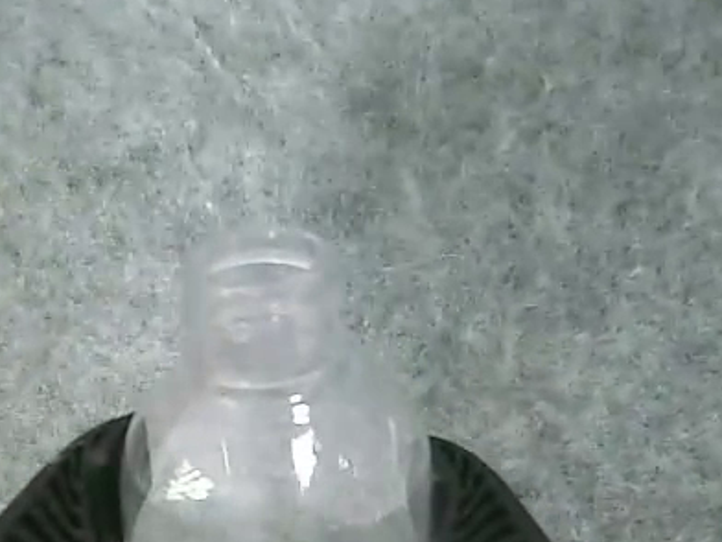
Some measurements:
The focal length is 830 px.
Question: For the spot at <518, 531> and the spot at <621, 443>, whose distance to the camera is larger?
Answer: spot at <621, 443>

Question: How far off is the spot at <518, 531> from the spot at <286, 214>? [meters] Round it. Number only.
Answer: 0.10

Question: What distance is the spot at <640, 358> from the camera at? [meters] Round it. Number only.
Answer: 0.20

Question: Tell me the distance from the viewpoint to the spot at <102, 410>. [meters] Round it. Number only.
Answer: 0.19

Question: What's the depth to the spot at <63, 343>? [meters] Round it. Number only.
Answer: 0.19

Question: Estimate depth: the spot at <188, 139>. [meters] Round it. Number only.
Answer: 0.19

